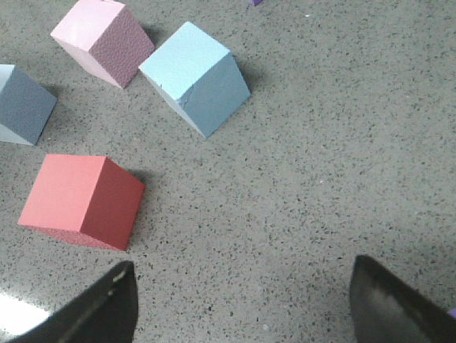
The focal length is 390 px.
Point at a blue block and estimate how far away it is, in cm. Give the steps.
Location: (194, 71)
Edges: (165, 43), (233, 111)
Size in pixels = √((233 − 165)² + (111 − 43)²) = 96 px
Physical size ≈ 8.2 cm
Distance = focal length × physical size ÷ size in pixels = 390 × 8.2 ÷ 96 = 33.3 cm
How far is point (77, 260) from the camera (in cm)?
34.7
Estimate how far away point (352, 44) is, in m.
0.355
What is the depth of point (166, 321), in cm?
30.1
